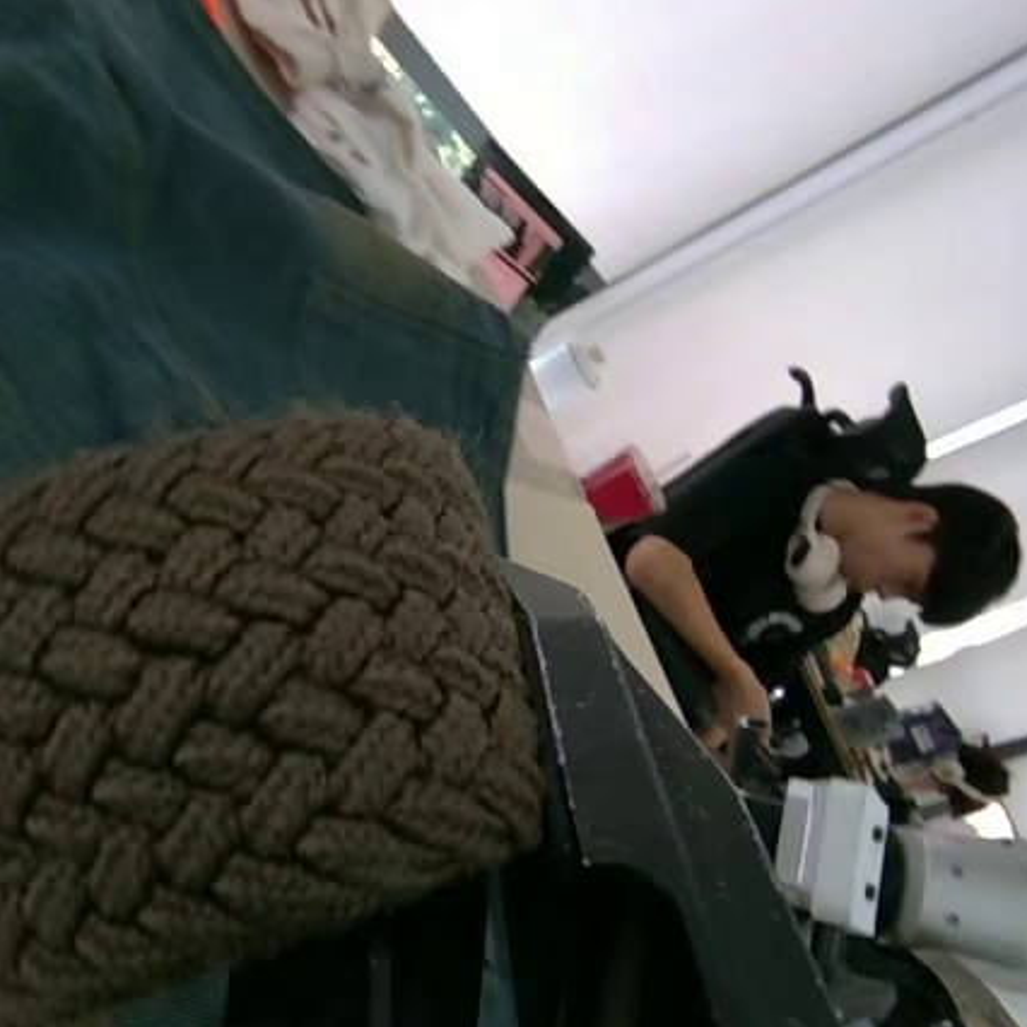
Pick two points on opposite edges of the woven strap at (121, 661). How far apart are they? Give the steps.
Real size ≈ 3.5 cm
Opposite edges: (52, 471), (231, 959)
Apparent size = sqrt((231 - 52)^2 + (959 - 471)^2) = 520 px
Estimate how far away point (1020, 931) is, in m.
0.378
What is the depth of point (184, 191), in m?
0.323
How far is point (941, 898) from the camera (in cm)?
38.9
